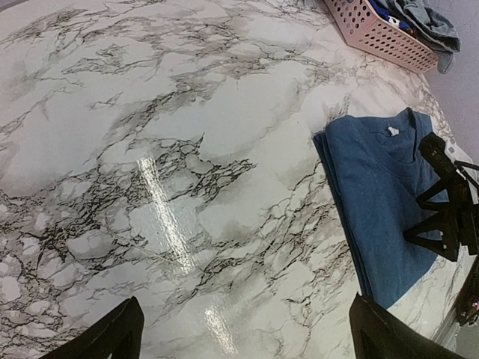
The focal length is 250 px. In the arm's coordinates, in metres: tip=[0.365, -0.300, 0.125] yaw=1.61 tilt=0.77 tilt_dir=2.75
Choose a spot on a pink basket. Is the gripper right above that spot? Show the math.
Pink basket: at (367, 33)
Where the gripper would land: (194, 282)
Offset right in the picture: about 0.244 m
Offset up in the picture: about 0.346 m
Picture right, in the arm's axes = (cos(yaw), sin(yaw)) = (cos(1.61), sin(1.61)) = (-0.039, 0.999)
Picture up, in the arm's axes = (-sin(yaw), cos(yaw)) = (-0.999, -0.039)
Move = offset right * picture right + offset up * picture up = 0.244 * (-0.039, 0.999) + 0.346 * (-0.999, -0.039) = (-0.355, 0.230) m
New position = tip + move = (0.365, -0.300) + (-0.355, 0.230) = (0.010, -0.070) m
Distance to move = sqrt((-0.355)^2 + 0.230^2) = 0.423 m
Lined up (within 0.02 m)? 0.423 >= 0.02, so no
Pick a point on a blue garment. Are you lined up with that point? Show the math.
Blue garment: at (378, 172)
Where the gripper would land: (194, 282)
Offset right in the picture: about 0.221 m
Offset up in the picture: about 0.114 m
Picture right, in the arm's axes = (cos(yaw), sin(yaw)) = (cos(1.61), sin(1.61)) = (-0.039, 0.999)
Picture up, in the arm's axes = (-sin(yaw), cos(yaw)) = (-0.999, -0.039)
Move = offset right * picture right + offset up * picture up = 0.221 * (-0.039, 0.999) + 0.114 * (-0.999, -0.039) = (-0.123, 0.216) m
New position = tip + move = (0.365, -0.300) + (-0.123, 0.216) = (0.242, -0.084) m
Distance to move = sqrt((-0.123)^2 + 0.216^2) = 0.249 m
Lined up (within 0.02 m)? 0.249 >= 0.02, so no
